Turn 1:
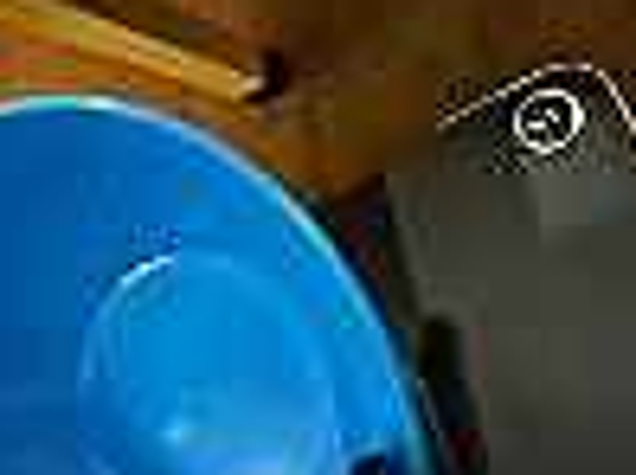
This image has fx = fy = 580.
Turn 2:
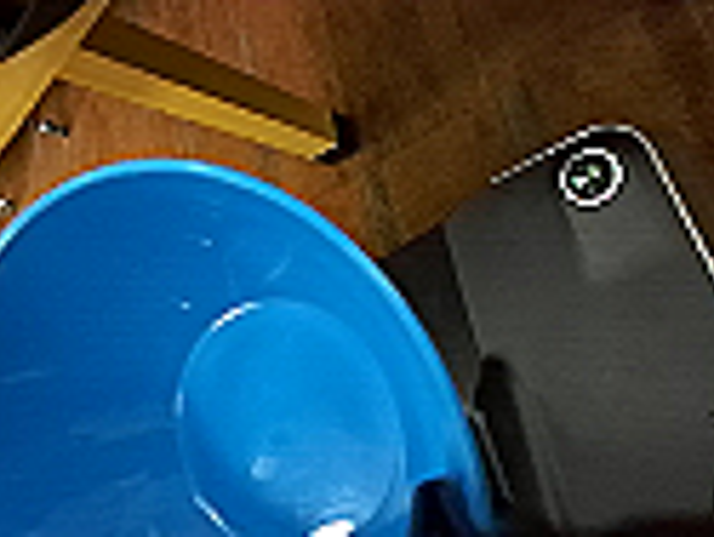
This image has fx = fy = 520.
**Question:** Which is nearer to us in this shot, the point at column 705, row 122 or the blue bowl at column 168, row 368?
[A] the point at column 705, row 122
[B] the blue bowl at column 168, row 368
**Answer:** B

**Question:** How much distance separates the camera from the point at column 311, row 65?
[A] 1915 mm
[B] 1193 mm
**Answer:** B

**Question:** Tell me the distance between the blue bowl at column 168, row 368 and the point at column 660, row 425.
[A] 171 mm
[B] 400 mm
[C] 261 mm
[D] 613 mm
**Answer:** B

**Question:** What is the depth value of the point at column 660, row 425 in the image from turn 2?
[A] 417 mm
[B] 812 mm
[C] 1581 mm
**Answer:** A

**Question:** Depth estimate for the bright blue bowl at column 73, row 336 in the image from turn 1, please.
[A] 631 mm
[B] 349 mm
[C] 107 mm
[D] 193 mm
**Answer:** D

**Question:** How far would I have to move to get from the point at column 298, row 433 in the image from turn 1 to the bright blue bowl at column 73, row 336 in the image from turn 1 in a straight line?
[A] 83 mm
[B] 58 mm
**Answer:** A

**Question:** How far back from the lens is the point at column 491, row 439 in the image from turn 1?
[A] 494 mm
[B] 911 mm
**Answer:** A

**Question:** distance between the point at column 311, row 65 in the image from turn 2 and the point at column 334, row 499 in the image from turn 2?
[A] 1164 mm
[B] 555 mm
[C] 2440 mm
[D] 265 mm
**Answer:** A

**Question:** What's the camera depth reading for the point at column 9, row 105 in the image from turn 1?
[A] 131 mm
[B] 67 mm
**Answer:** A

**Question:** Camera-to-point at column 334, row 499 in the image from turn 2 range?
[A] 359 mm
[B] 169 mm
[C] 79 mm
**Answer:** B

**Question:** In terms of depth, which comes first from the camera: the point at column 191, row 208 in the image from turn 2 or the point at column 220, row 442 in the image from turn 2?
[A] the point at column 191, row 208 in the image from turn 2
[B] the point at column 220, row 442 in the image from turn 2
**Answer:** A

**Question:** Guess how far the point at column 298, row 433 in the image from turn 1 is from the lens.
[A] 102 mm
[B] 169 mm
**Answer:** B

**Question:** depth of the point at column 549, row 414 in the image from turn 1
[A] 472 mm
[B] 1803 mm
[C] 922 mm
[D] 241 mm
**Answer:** A

